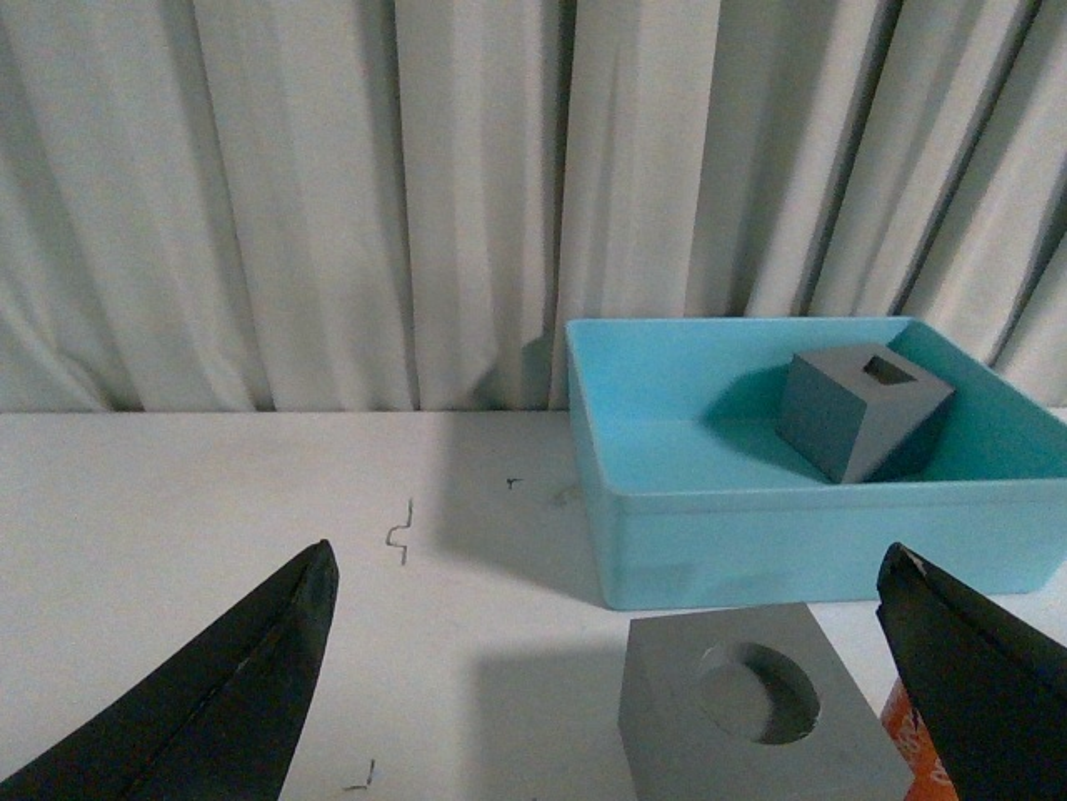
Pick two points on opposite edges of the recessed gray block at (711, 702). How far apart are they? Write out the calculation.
Physical span ~ 11.3 cm
Opposite edges: (621, 702), (866, 702)
Span in pixels = 866 - 621 = 245 px
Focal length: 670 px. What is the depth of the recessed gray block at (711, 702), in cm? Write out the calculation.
Distance from the camera = focal length * physical span / span in pixels = 670 * 11.3 / 245 = 30.9 cm
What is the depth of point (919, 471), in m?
0.541
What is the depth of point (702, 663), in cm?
29.9
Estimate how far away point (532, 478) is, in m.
0.547
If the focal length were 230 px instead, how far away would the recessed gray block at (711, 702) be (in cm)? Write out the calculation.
Distance from the camera = focal length * physical span / span in pixels = 230 * 11.3 / 245 = 10.6 cm
